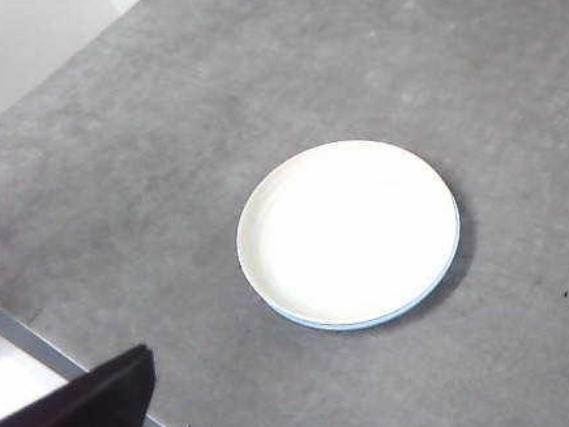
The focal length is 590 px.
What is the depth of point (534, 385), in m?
0.445
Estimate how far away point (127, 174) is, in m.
0.678
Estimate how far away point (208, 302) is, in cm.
55.2
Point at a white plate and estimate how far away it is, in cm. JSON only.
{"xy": [349, 230], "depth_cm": 56.2}
